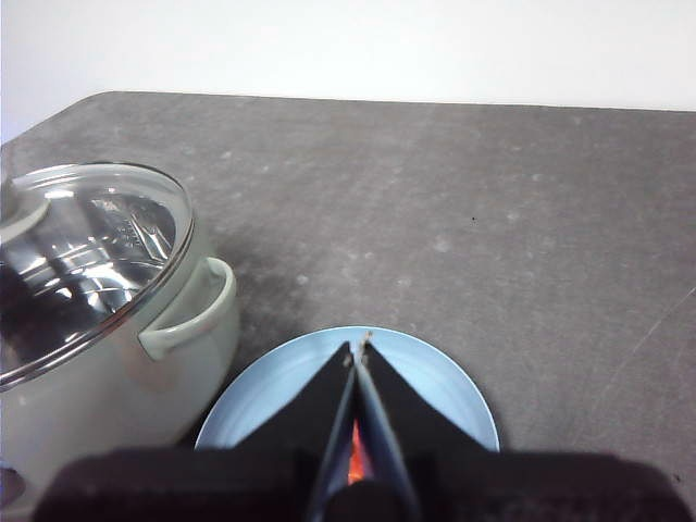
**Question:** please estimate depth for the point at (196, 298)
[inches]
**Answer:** Maybe 12.5 inches.

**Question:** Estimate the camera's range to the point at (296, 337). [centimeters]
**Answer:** Around 42.7 centimeters.

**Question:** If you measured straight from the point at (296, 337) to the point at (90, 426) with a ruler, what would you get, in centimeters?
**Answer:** They're about 17.9 centimeters apart.

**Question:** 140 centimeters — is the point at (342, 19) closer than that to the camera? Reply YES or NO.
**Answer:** YES

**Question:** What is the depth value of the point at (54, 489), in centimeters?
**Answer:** About 5.2 centimeters.

